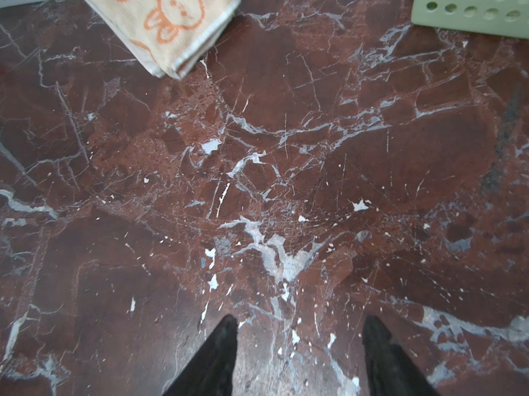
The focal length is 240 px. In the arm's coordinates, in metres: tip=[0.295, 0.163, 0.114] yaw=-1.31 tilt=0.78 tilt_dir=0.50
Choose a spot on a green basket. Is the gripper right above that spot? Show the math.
Green basket: at (521, 9)
Going straight down, the gripper lands at: (324, 294)
Gap right in the picture: about 0.156 m
Gap up in the picture: about 0.190 m
Picture right, in the arm's axes = (cos(yaw), sin(yaw)) = (cos(-1.31), sin(-1.31)) = (0.258, -0.966)
Picture up, in the arm's axes = (-sin(yaw), cos(yaw)) = (0.966, 0.258)
Move = gap right * picture right + gap up * picture up = 0.156 * (0.258, -0.966) + 0.190 * (0.966, 0.258) = (0.224, -0.102) m
Target = tip + move = (0.295, 0.163) + (0.224, -0.102) = (0.519, 0.061) m
Length of the move = sqrt(0.224^2 + (-0.102)^2) = 0.246 m
Lined up (within 0.02 m)? 0.246 >= 0.02, so no
